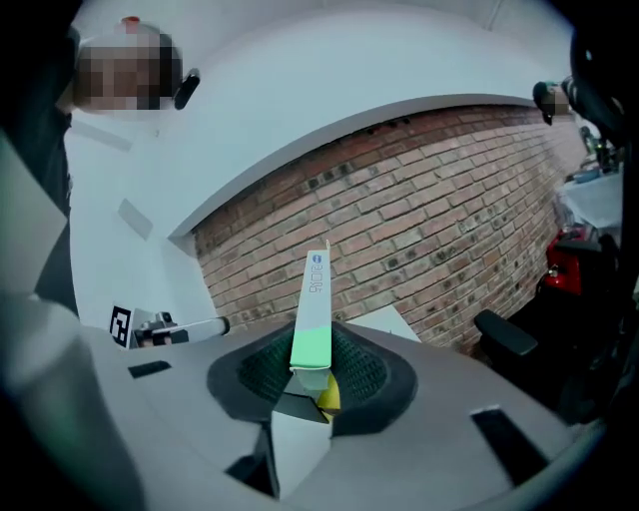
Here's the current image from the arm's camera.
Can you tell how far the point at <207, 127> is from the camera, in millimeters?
I'd say 520 millimeters.
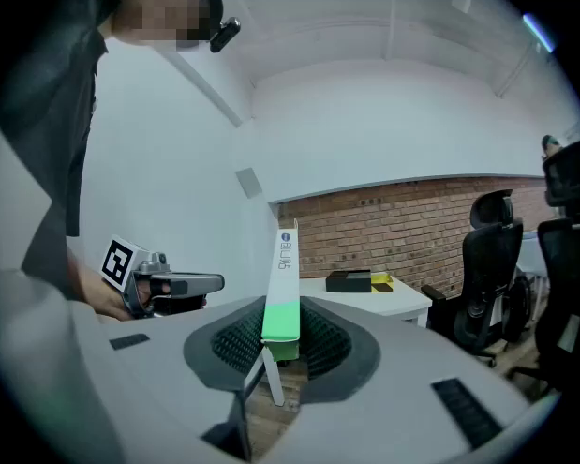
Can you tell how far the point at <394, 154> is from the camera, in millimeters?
I'd say 876 millimeters.
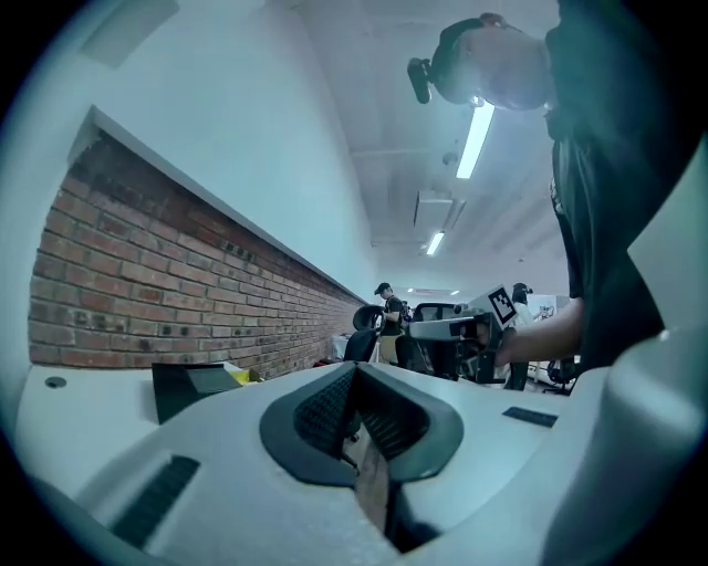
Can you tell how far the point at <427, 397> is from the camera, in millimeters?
I'd say 64 millimeters.
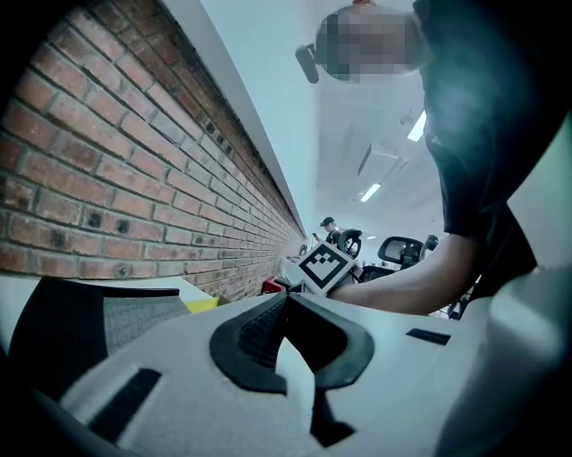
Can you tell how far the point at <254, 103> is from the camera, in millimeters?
I'd say 385 millimeters.
